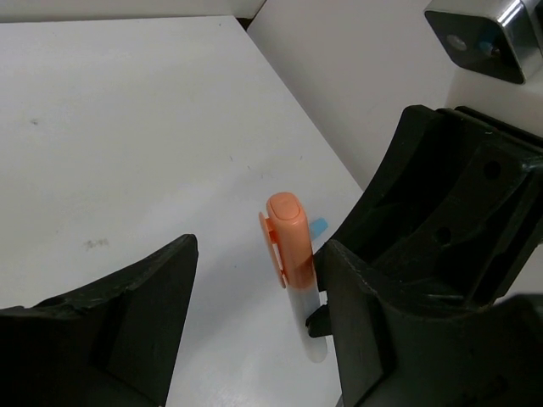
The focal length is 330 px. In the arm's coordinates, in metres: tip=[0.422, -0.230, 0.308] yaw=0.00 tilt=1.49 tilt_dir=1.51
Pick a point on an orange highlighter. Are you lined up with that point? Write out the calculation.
Orange highlighter: pixel (285, 229)
Going straight down, the gripper lands at: (257, 243)
Gap right in the picture ≈ -0.001 m
Gap up in the picture ≈ -0.003 m
Picture right, in the arm's axes = (cos(yaw), sin(yaw)) = (cos(0.00), sin(0.00)) = (1.000, 0.000)
Picture up, in the arm's axes = (-sin(yaw), cos(yaw)) = (0.000, 1.000)
Move = gap right × picture right + gap up × picture up = -0.001 × (1.000, 0.000) + (-0.003) × (0.000, 1.000) = (-0.001, -0.003) m
Target = tip + move = (0.422, -0.230) + (-0.001, -0.003) = (0.421, -0.233) m
Length of the move = √((-0.001)² + (-0.003)²) = 0.003 m
Lined up (within 0.02 m)? 0.003 < 0.02, so yes
